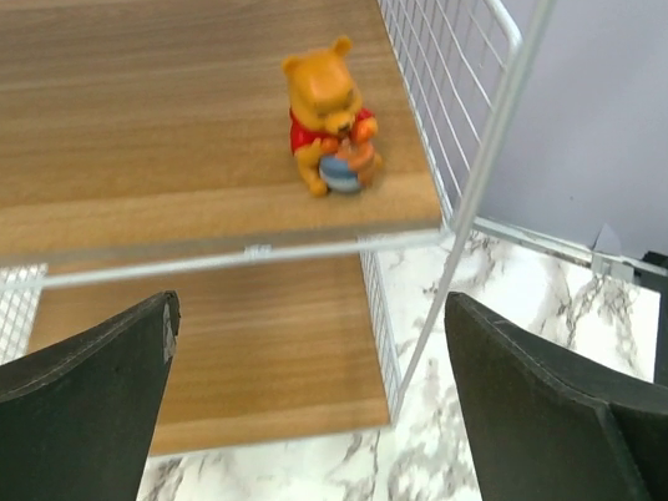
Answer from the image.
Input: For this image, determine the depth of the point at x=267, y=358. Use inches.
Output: 15.8 in
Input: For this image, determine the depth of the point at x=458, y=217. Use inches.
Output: 7.0 in
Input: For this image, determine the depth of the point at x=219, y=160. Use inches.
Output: 7.7 in
